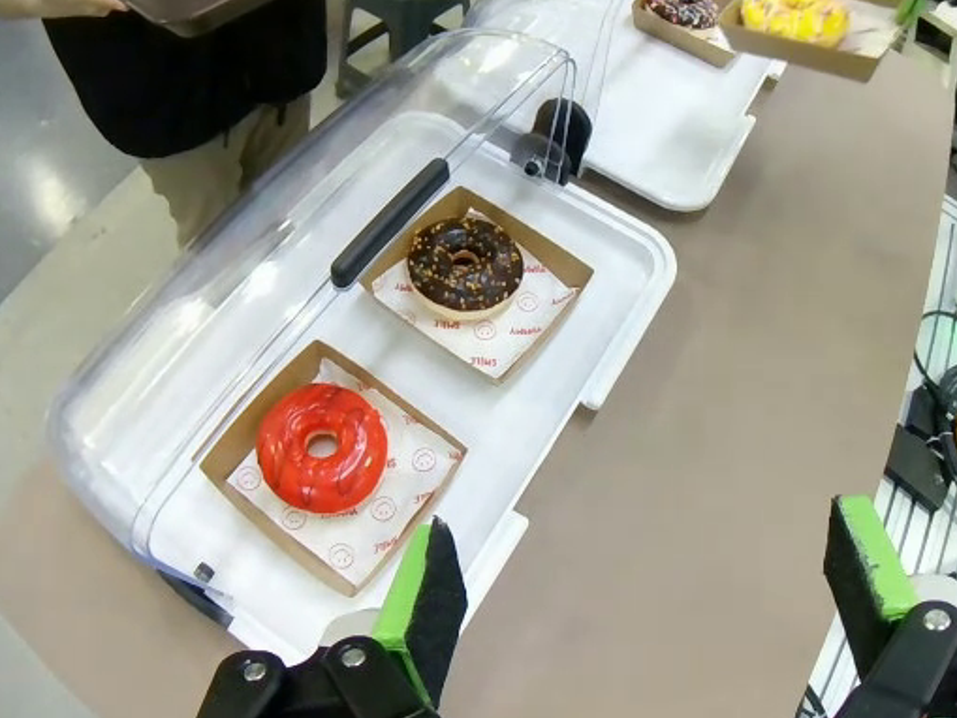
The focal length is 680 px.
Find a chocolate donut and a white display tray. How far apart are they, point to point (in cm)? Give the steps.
Chocolate donut: at (463, 262), depth ≈ 52.8 cm
White display tray: at (510, 421), depth ≈ 50.2 cm
Offset across the image ≈ 12.8 cm
Depth offset = 52.8 - 50.2 = 2.6 cm
Straight-line distance = sqrt(offset across the image^2 + depth offset^2) = sqrt(12.8^2 + 2.6^2) = 13.1 cm
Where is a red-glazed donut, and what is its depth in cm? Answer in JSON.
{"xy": [316, 483], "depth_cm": 41.8}
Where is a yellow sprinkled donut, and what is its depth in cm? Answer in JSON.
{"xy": [794, 12], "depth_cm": 51.0}
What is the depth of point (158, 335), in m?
0.329
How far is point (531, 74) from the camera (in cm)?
43.7
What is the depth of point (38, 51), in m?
1.722
